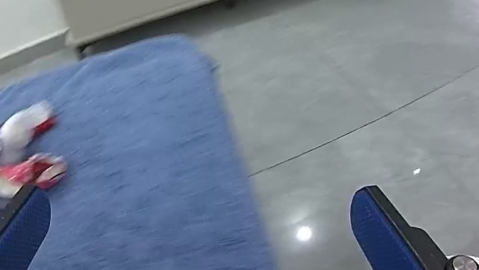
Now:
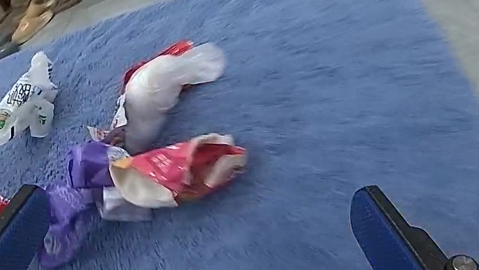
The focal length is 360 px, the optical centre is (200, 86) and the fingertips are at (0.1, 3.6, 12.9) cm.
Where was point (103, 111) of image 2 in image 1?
out of view
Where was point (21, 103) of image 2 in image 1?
out of view
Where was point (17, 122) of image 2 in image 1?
out of view
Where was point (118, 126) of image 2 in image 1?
out of view
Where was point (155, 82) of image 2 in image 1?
[14, 128]
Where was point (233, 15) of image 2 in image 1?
[74, 85]
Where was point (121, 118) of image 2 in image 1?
out of view
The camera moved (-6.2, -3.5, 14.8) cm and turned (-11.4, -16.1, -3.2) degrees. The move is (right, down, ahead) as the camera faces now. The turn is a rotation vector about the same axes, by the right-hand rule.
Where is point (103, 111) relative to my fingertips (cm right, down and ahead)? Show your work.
Same point in image 1: out of view, so can't triangulate
Depth by eye ≈ 29.5 cm
Right of the camera ≈ -8.2 cm
Down from the camera ≈ 2.1 cm
From the fingertips = (right, down, depth) − fingertips = (-8.2, 2.1, 29.5) − (0.1, 3.6, 12.9) = (-8.3, -1.5, 16.6) cm
Between the fingers? no
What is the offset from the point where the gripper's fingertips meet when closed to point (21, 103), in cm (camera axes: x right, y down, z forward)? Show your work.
Same point in image 1: out of view, so can't triangulate
Depth by eye ≈ 28.1 cm
Right of the camera ≈ -15.4 cm
Down from the camera ≈ 1.4 cm
From the fingertips = (right, down, depth) − fingertips = (-15.4, 1.4, 28.1) − (0.1, 3.6, 12.9) = (-15.5, -2.2, 15.2) cm
Between the fingers? no
